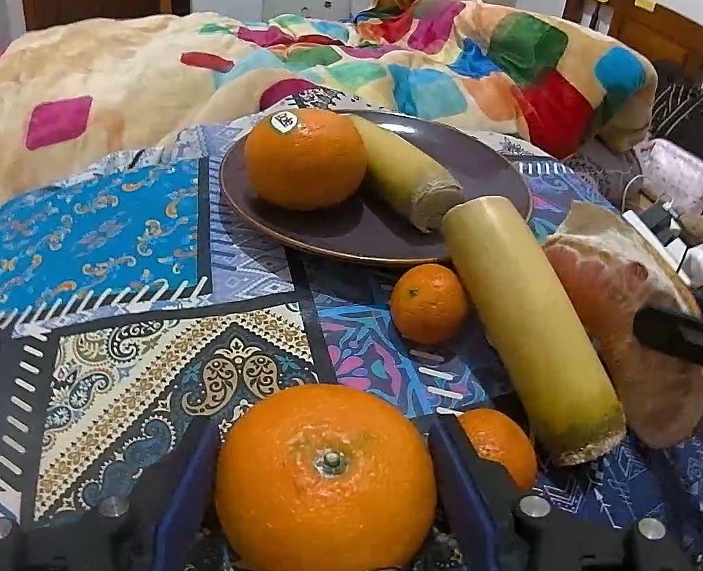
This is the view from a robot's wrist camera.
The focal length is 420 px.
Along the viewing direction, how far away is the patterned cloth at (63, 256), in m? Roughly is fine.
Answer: 0.20 metres.
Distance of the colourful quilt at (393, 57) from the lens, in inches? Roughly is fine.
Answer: 24 inches.
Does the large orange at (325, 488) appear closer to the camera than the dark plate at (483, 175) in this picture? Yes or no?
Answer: Yes.
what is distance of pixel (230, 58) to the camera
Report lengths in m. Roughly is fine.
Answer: 0.61 metres.
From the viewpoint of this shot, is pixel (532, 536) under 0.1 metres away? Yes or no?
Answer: Yes.
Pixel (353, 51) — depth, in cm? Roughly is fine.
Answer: 67 centimetres.
